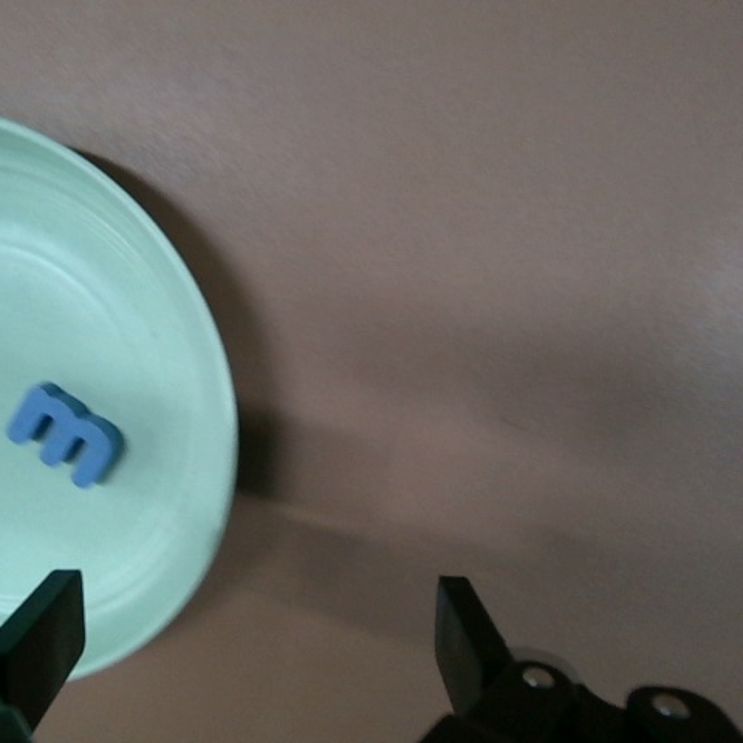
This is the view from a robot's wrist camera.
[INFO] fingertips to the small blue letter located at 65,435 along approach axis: 5 centimeters
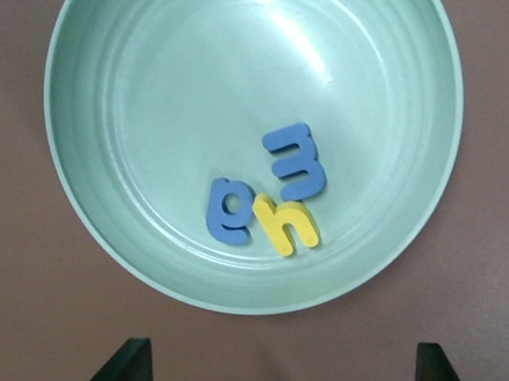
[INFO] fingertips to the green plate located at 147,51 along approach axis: 8 centimeters
